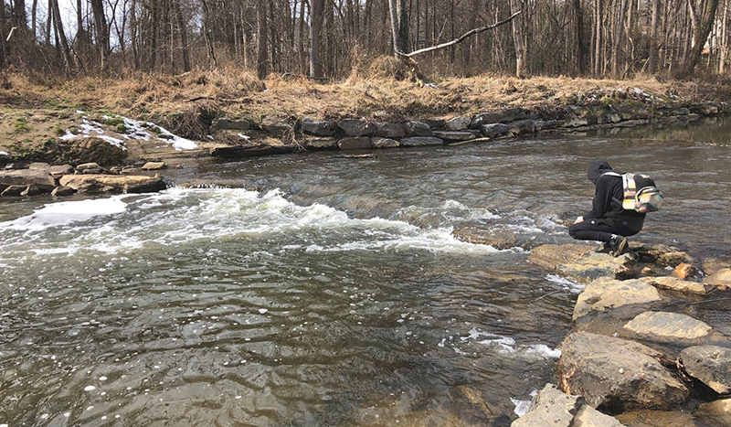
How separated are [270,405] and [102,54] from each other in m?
21.5

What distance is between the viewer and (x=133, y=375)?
352 centimetres

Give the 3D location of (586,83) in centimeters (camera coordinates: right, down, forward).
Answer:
(1049, -617, 2192)

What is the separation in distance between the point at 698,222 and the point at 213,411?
23.3ft

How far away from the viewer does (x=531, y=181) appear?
9.94m

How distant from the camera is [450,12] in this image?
119ft

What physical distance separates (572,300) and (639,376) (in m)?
1.79

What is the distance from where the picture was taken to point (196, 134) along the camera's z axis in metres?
14.9

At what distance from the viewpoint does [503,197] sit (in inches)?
342

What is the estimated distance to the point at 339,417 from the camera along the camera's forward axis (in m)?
3.05

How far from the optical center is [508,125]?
17562mm

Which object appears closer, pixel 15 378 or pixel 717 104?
pixel 15 378

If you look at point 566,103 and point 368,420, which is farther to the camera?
point 566,103

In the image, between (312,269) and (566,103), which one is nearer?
(312,269)

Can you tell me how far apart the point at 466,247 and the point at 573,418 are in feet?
13.0

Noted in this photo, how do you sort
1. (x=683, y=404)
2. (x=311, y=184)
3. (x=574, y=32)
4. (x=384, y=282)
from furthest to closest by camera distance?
(x=574, y=32) > (x=311, y=184) > (x=384, y=282) > (x=683, y=404)

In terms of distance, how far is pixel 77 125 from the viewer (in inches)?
516

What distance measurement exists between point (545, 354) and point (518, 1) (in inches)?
1031

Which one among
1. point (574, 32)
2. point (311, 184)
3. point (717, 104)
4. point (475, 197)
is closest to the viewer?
point (475, 197)

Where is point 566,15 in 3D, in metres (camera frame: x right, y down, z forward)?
(14.96, -14.79, 34.38)

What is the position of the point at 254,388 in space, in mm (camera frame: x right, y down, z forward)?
(-810, 1273, 3361)

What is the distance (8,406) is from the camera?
10.4ft

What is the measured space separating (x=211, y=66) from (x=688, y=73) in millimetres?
27587
